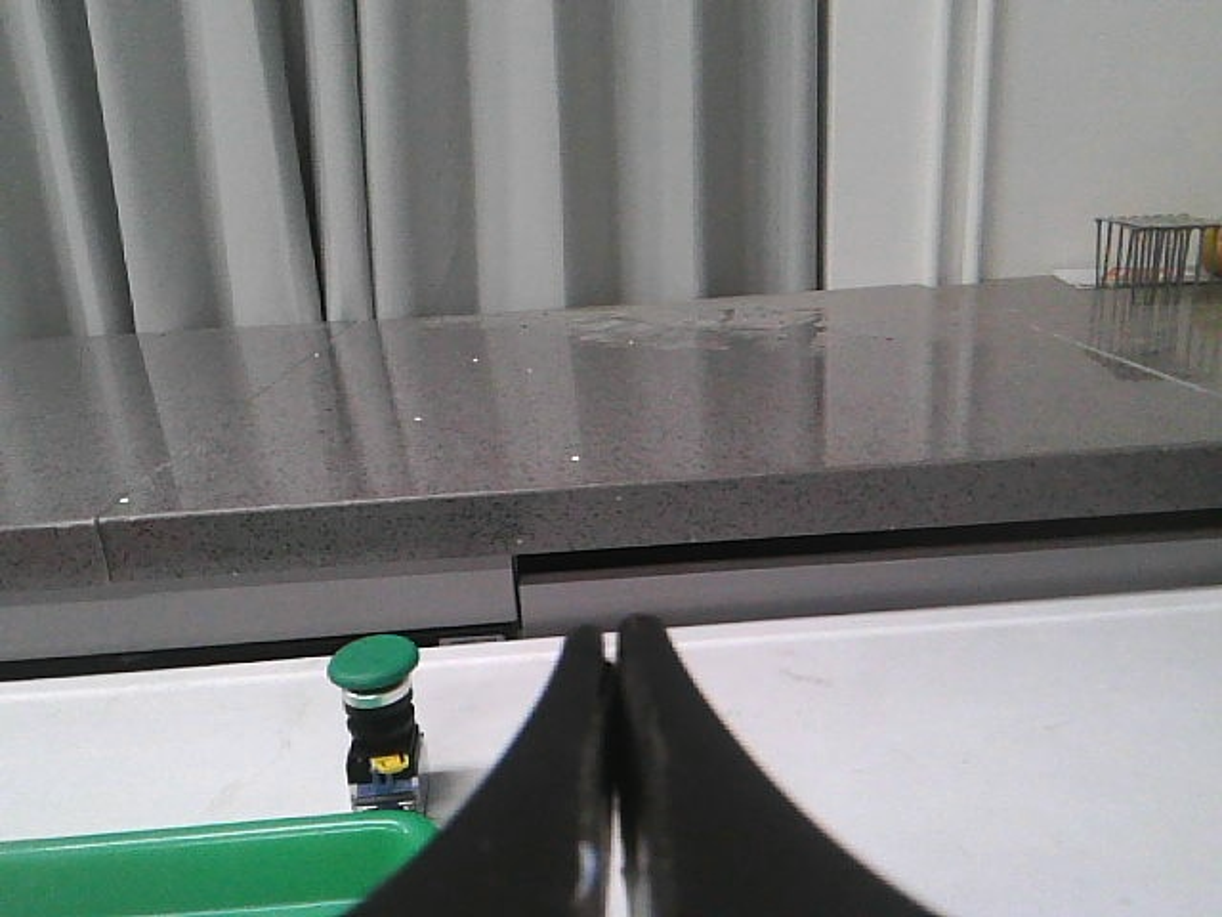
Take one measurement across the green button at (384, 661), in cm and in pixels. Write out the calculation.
Real size ≈ 3.7 cm
Endpoints: (327, 673), (417, 655)
Apparent size = √((417 - 327)² + (673 - 655)²) = 92 px
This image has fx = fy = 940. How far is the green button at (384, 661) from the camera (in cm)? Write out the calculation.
Depth = focal length · real size / apparent size = 940 · 3.7 / 92 = 37.8 cm
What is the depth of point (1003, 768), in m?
0.426
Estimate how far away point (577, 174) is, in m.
1.084
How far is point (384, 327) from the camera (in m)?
1.053
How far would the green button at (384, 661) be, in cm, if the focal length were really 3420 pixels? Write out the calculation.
Depth = focal length · real size / apparent size = 3420 · 3.7 / 92 = 137.5 cm
